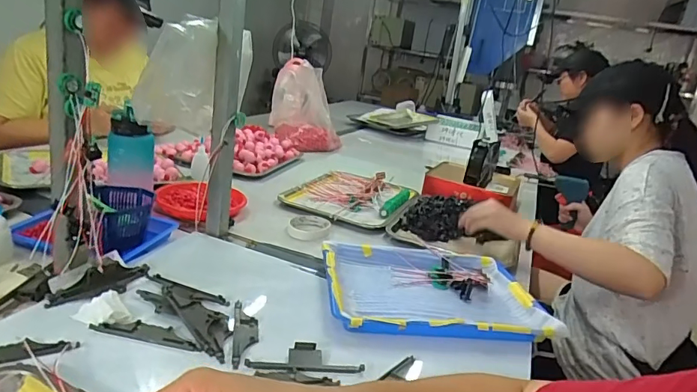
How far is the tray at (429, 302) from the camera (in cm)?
75.1
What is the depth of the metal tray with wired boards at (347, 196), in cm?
114.9
